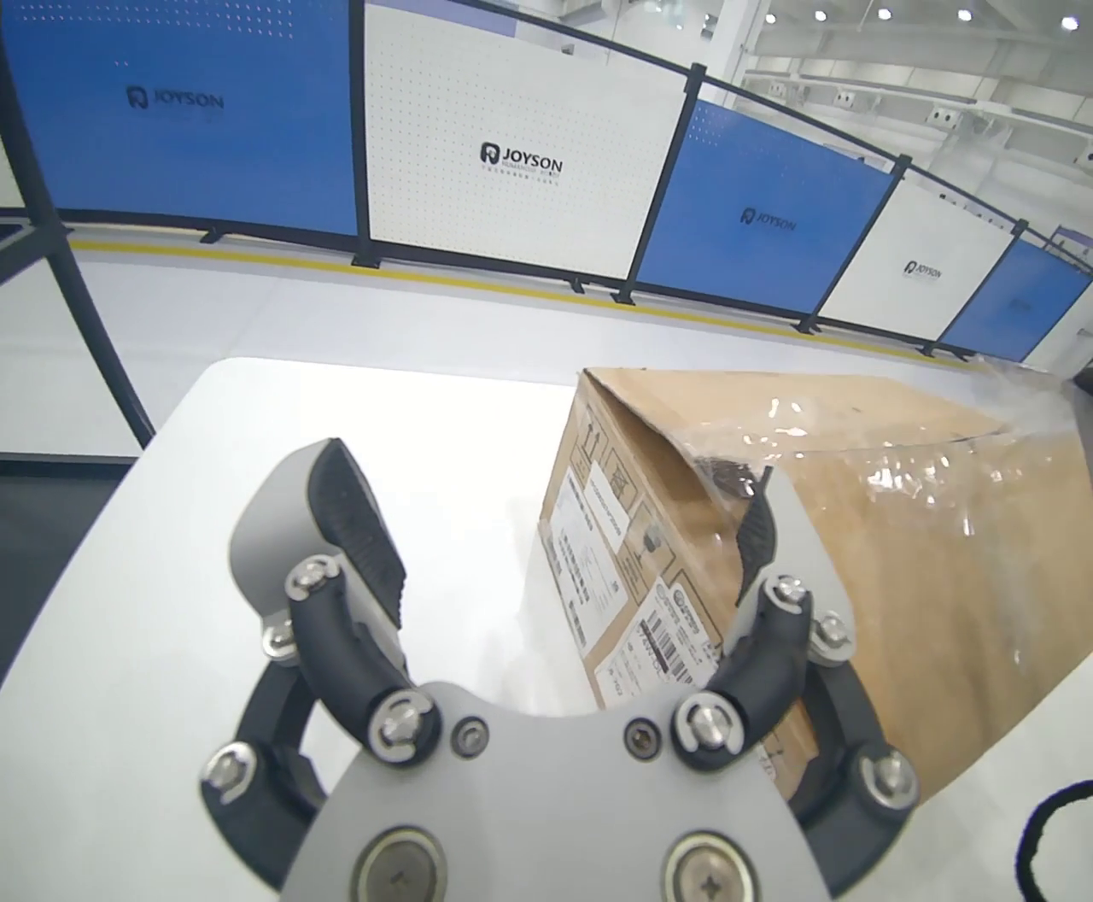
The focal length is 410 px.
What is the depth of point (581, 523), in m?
0.275
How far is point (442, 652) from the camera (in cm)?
27.4
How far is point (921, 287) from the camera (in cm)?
290.0
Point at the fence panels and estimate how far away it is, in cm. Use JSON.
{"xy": [521, 130], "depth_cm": 187.2}
